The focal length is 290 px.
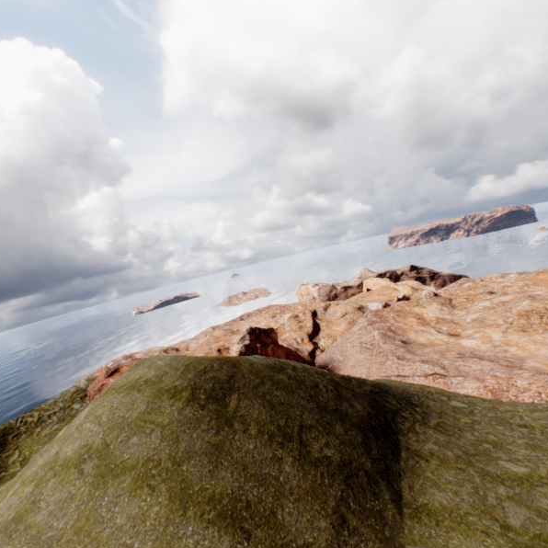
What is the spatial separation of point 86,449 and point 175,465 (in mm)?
3722

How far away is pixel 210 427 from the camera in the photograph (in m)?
10.8

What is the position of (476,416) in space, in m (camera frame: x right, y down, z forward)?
(12.58, 8.93, 17.78)

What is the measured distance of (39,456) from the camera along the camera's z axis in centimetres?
1325

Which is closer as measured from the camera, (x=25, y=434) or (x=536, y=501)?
(x=536, y=501)

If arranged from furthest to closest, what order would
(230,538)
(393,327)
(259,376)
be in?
(393,327) → (259,376) → (230,538)

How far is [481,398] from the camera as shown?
21.5 meters

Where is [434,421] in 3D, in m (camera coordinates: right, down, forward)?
(8.63, 8.03, 15.46)

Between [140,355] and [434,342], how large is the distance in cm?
3426

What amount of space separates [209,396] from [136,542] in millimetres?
4837

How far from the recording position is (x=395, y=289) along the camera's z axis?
72.1 metres

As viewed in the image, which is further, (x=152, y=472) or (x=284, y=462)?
(x=284, y=462)

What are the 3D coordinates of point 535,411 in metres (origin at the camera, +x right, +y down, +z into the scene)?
(16.67, 8.88, 18.18)

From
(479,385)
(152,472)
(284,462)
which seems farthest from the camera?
(479,385)

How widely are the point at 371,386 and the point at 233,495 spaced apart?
1156cm

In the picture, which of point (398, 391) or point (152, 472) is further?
point (398, 391)

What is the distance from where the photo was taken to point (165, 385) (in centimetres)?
1264

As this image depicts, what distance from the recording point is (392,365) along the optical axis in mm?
30706

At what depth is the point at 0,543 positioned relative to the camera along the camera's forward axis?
357 inches

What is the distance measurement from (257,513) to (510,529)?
308 inches

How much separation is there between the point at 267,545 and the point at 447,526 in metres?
5.68

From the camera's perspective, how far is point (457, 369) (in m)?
25.9

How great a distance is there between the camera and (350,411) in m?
13.5
